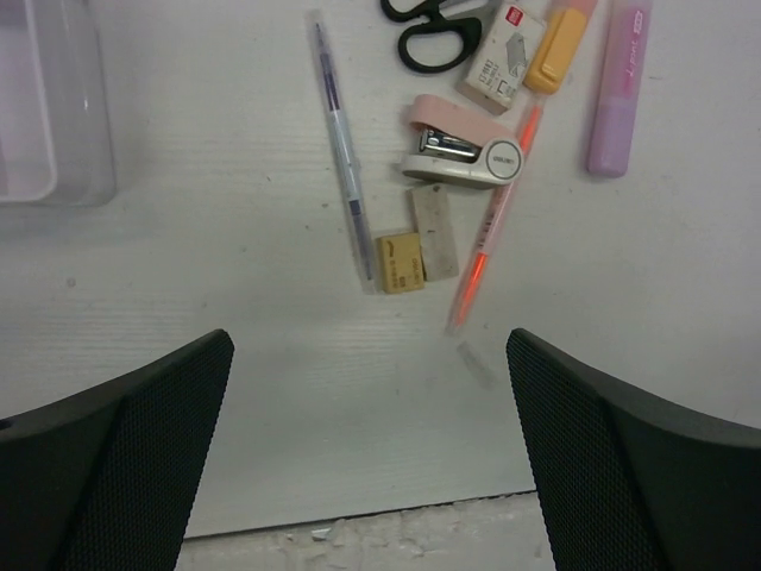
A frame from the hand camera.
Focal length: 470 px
Which way is the orange marker from the fingertips, left or right, and how far, in centimetres? Just the number. Positive means right.
+7.5
need to line the fingers up with the lilac bar at x=630, y=20, which way, left or right?
right
How far must I push the gripper forward so the fingertips line up with the lilac bar at x=630, y=20, in centimetres? Just the number.
22.6
